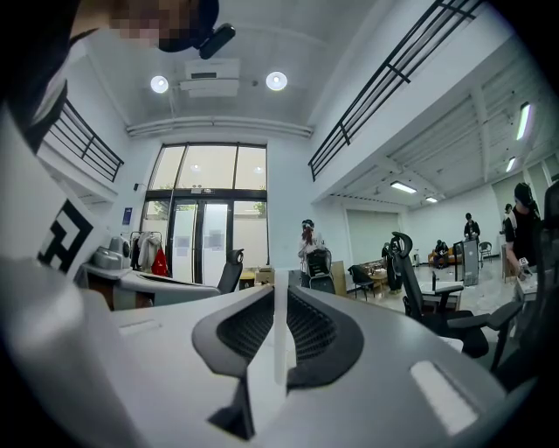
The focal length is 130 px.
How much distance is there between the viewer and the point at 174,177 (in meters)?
3.02

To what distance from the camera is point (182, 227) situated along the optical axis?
9.332 ft

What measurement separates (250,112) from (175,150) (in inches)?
104.42

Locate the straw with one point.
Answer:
(280, 324)

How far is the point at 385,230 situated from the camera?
12.134 ft

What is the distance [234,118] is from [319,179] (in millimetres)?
2901

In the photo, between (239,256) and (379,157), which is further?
(379,157)

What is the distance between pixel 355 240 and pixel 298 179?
2.33 meters

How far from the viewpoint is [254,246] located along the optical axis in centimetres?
317.4

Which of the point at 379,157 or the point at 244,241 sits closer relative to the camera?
the point at 379,157

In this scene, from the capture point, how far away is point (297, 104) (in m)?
3.07

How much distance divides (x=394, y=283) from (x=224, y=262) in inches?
157.28

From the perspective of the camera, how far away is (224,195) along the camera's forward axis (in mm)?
3220

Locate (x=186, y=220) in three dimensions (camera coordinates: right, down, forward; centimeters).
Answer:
(-239.6, -2.8, 290.8)

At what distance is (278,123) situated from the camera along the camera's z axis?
3.31 metres

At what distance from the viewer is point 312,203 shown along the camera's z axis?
3.41 meters

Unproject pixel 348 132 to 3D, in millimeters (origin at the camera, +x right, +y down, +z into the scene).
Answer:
(1288, -1709, 2076)

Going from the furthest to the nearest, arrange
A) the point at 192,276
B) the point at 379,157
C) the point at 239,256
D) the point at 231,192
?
1. the point at 231,192
2. the point at 192,276
3. the point at 379,157
4. the point at 239,256
